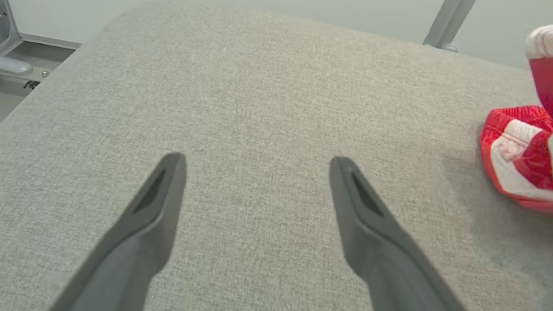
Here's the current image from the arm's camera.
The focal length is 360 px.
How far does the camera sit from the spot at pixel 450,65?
44.6 centimetres

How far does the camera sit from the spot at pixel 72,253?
20.7 centimetres

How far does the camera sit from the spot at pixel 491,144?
30.2 centimetres

